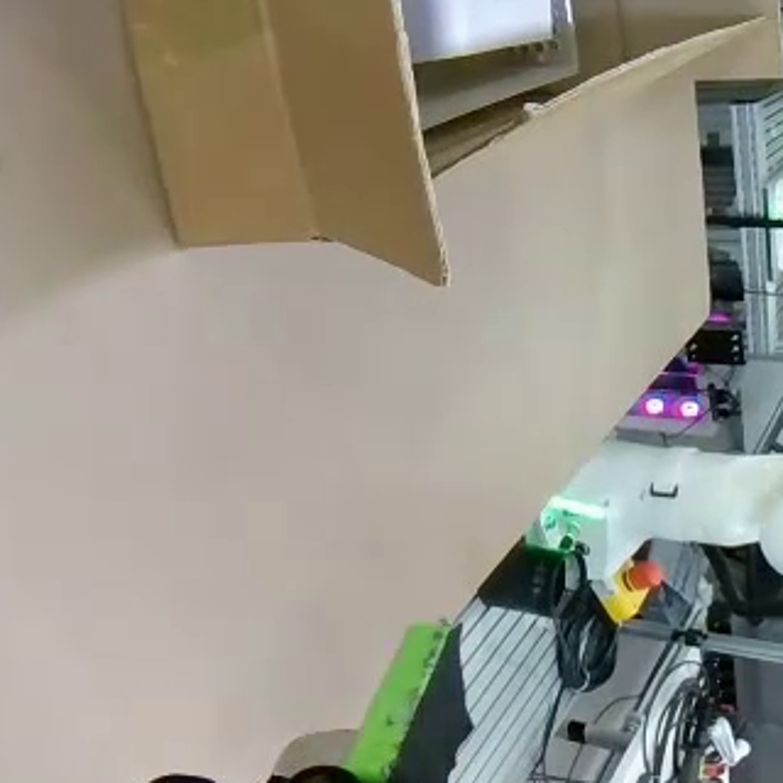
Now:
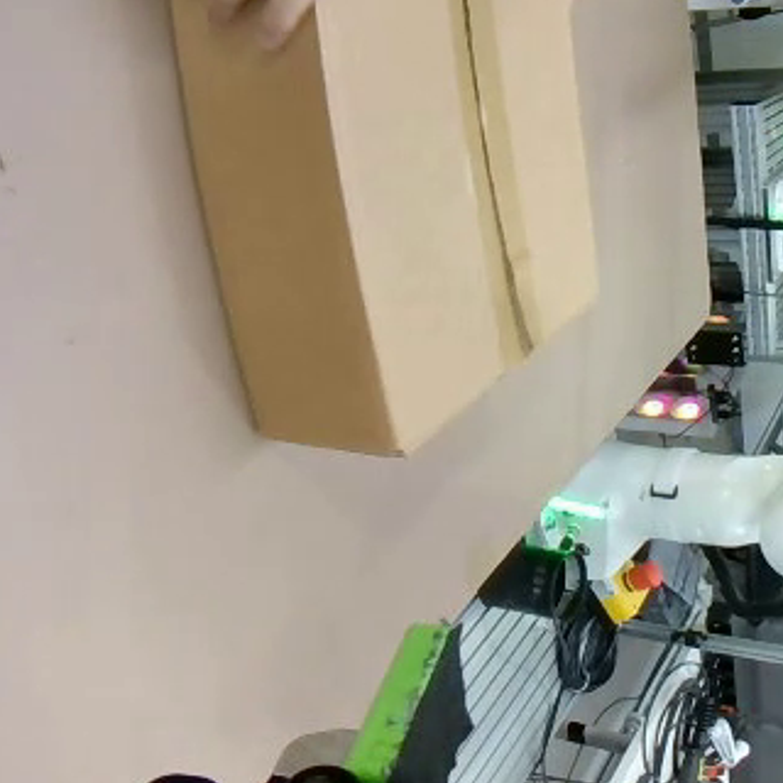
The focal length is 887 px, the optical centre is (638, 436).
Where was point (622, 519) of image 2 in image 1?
[622, 519]
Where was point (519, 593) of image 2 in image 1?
[520, 592]
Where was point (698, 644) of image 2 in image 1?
[699, 643]
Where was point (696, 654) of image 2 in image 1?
[696, 653]
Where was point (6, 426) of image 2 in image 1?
[3, 427]
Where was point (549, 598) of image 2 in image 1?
[549, 597]
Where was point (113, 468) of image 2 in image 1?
[111, 468]
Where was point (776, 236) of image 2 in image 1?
[776, 234]
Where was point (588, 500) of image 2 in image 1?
[588, 499]
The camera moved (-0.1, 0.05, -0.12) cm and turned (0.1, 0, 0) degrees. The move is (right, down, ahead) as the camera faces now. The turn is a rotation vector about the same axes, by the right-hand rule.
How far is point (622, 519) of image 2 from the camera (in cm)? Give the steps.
Same point in image 1: (622, 519)
Lens distortion: small
Corrected for the turn = (622, 519) rotated by (-0.1, 0, 0) degrees = (622, 521)
Shift in y = 521 - 519 = 2 px, too small to triangulate
Depth by eye ≈ 103.8 cm
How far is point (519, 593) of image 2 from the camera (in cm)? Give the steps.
Same point in image 1: (520, 592)
Lens distortion: small
Corrected for the turn = (520, 592) rotated by (-0.1, 0, 0) degrees = (520, 594)
Shift in x = 520 - 519 = 1 px, too small to triangulate
Depth by eye ≈ 98.2 cm
